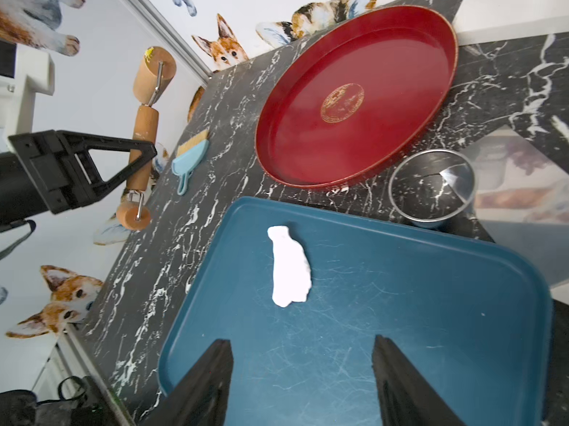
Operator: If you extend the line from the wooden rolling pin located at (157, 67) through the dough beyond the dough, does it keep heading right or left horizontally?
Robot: Right.
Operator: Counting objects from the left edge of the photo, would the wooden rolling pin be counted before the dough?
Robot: Yes.
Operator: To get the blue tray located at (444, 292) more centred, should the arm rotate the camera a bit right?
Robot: Yes.
